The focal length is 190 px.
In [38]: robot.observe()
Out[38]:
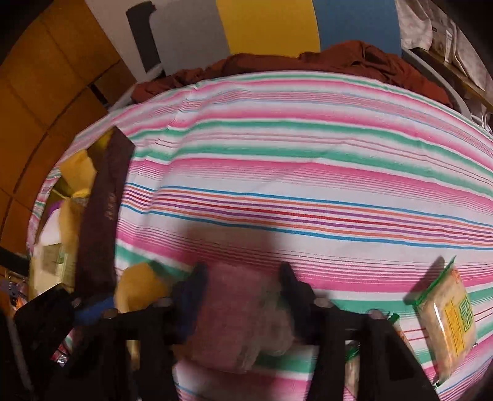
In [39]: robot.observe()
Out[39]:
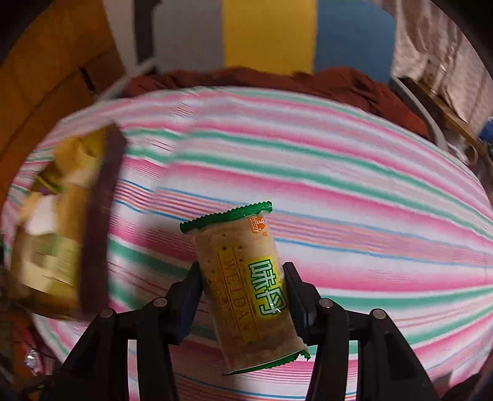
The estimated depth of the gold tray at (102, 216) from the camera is 7 inches.
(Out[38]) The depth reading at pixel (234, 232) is 6 inches.
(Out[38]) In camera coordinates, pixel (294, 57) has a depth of 10 inches.
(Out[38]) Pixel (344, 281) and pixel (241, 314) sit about 3 inches from each other.
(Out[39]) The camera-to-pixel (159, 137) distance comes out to 11 inches.
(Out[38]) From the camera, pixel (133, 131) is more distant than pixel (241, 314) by 7 inches.
